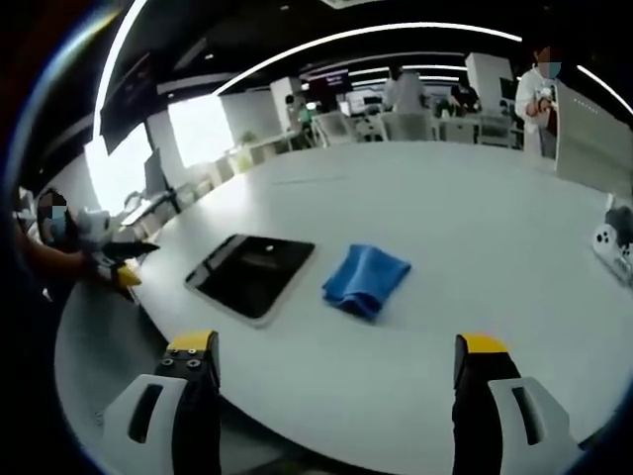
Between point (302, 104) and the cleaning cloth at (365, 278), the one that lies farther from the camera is point (302, 104).
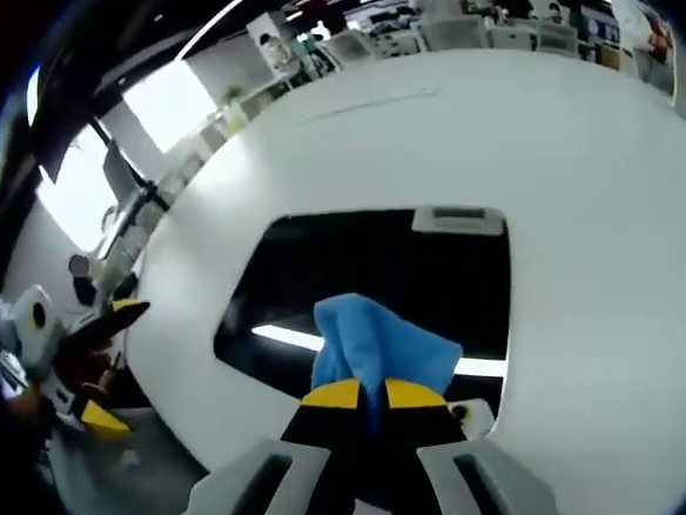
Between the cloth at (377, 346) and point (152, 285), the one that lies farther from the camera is point (152, 285).
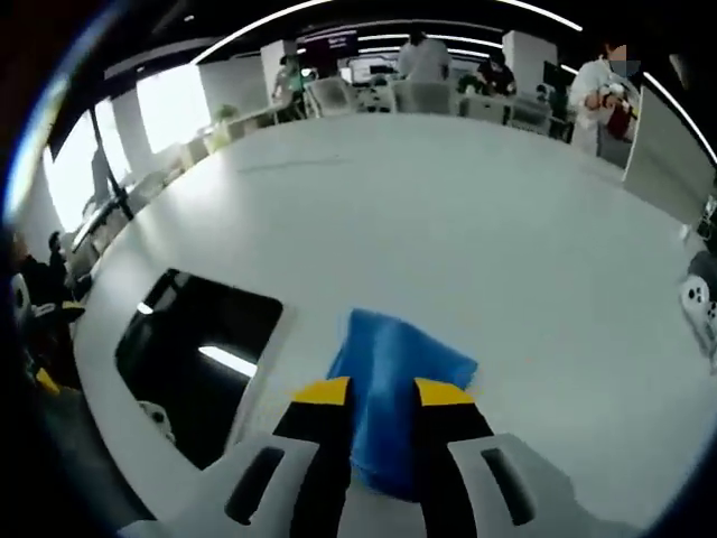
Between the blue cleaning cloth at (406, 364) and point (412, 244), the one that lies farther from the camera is point (412, 244).
